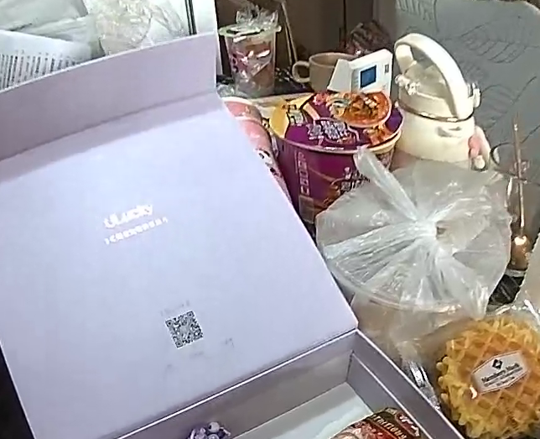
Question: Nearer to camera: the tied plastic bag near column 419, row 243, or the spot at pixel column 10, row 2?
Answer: The tied plastic bag near column 419, row 243

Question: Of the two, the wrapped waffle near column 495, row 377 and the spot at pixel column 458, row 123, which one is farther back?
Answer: The spot at pixel column 458, row 123

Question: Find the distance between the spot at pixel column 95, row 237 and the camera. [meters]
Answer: 0.332 m

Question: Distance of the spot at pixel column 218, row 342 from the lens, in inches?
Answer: 12.4 in

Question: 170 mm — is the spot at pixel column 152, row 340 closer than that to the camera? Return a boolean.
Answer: False

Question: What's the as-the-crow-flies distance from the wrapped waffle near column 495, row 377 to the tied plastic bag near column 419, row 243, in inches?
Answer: 4.2 in

